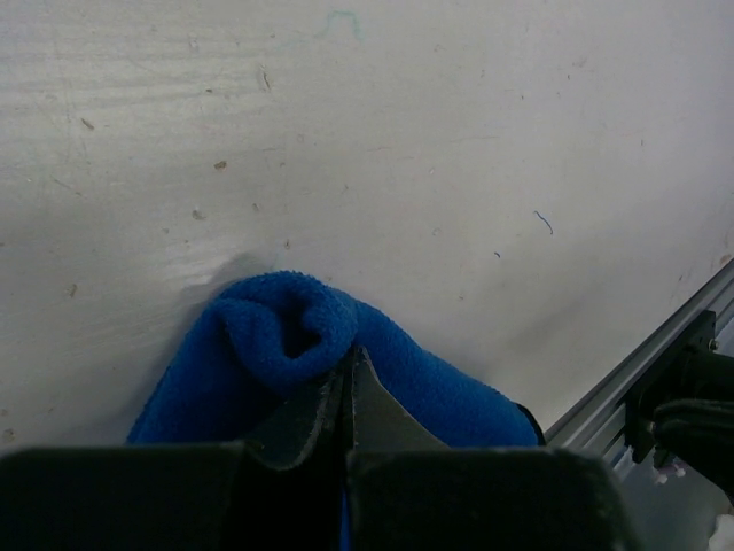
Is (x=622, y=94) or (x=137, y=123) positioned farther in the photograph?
(x=622, y=94)

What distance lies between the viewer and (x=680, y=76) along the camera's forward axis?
34.2 centimetres

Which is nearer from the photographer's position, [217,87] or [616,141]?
[217,87]

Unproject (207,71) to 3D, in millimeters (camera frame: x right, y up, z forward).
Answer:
(-46, 57, 121)

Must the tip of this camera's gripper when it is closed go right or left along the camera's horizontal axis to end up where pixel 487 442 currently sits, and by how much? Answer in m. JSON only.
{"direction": "right", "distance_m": 0.050}

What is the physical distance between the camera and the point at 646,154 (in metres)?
0.321

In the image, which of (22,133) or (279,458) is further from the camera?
(22,133)

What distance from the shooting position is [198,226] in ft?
0.412

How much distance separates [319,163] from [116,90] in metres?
0.061

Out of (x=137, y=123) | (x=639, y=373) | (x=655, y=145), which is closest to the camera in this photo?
(x=137, y=123)

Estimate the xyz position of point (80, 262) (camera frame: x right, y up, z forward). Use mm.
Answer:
(-72, 4, 109)

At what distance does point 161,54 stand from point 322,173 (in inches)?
2.22

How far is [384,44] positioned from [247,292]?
0.329 ft

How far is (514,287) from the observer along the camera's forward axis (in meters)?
0.234

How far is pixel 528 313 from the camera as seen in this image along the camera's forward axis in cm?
24.6

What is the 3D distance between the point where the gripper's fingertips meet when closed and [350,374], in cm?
3.5

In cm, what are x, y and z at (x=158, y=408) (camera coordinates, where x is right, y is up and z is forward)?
(-5.7, -3.4, 11.8)

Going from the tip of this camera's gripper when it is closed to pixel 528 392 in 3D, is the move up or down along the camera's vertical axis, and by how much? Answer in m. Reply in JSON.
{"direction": "down", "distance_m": 0.041}

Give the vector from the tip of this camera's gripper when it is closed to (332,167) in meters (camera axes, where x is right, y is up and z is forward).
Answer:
(-0.006, 0.062, 0.003)

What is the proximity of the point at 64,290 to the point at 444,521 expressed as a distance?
4.40 inches

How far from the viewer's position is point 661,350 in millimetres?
399

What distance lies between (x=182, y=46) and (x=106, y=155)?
1.39 inches

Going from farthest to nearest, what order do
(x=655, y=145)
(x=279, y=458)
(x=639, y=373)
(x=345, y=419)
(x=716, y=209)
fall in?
(x=716, y=209), (x=639, y=373), (x=655, y=145), (x=345, y=419), (x=279, y=458)

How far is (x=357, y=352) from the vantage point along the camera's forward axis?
134 mm

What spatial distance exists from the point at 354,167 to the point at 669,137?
310 mm

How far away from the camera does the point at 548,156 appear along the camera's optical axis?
0.777ft

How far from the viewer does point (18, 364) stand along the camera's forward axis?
0.339 ft
